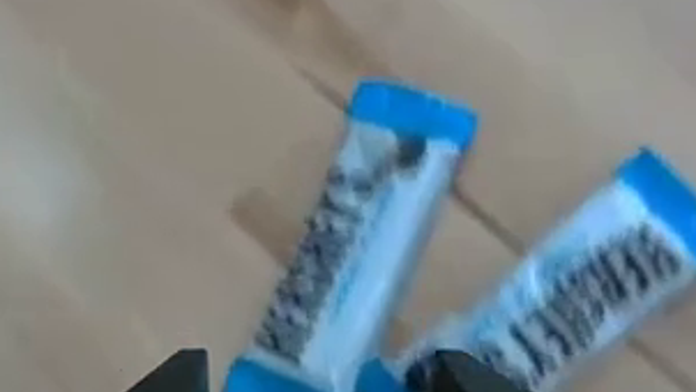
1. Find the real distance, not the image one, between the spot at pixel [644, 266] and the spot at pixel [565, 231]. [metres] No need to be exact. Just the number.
0.02
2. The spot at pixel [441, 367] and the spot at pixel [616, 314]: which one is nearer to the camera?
spot at pixel [441, 367]
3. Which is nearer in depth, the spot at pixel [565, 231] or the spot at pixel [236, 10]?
spot at pixel [565, 231]
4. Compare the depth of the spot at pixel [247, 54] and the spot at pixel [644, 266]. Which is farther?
spot at pixel [247, 54]
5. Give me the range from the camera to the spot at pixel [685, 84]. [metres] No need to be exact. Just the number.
0.20
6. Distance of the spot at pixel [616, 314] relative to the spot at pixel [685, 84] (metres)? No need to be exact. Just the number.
0.07
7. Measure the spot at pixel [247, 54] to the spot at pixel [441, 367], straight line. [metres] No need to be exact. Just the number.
0.15
